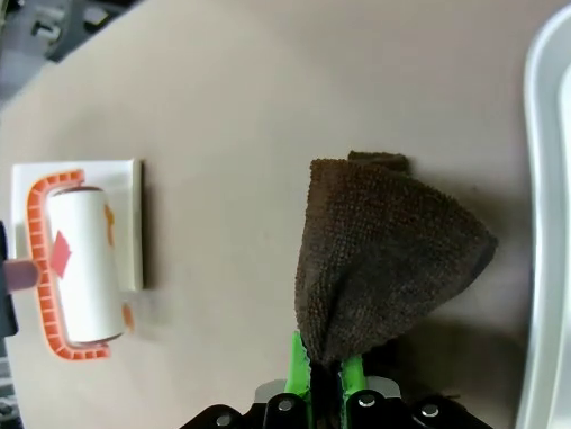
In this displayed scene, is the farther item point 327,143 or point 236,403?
point 236,403

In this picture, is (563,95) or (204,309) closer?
(563,95)

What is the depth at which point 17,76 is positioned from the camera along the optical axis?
2553 millimetres

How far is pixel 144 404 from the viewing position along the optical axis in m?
0.331

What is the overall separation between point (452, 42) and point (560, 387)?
180 mm

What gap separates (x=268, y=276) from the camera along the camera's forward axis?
0.829 feet

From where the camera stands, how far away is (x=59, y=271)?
0.258 meters

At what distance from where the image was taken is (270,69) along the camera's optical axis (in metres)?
0.257

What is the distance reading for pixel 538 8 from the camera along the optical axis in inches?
6.40

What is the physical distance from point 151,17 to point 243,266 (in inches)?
9.84

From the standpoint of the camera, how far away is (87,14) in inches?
63.57

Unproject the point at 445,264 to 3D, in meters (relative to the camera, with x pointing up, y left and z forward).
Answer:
(-0.015, -0.050, 0.122)

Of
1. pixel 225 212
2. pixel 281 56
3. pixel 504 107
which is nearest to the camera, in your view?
pixel 504 107

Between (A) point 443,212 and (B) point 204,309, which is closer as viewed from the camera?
(A) point 443,212

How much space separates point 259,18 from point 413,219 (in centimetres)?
20.5

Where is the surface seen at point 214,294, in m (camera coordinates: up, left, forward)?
(-0.055, 0.050, 0.279)

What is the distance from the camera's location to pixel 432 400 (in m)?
0.099

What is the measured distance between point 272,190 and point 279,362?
0.350 feet

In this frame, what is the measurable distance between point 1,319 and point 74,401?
246 millimetres

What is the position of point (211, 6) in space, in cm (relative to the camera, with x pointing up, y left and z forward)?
(16.4, 6.0, 29.4)

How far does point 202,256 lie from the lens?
28.6cm

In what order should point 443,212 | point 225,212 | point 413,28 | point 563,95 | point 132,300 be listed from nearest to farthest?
point 443,212
point 563,95
point 413,28
point 225,212
point 132,300

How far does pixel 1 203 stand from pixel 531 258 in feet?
2.390
